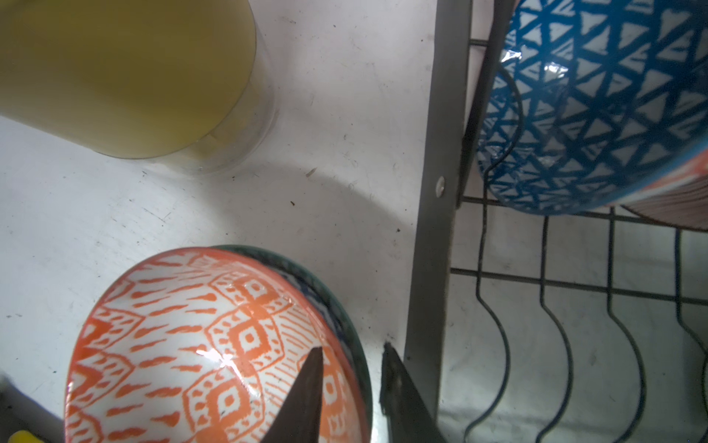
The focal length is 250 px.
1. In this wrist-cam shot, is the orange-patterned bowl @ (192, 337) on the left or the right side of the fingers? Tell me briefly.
The orange-patterned bowl? left.
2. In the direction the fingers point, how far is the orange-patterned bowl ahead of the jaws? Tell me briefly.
0.025m.
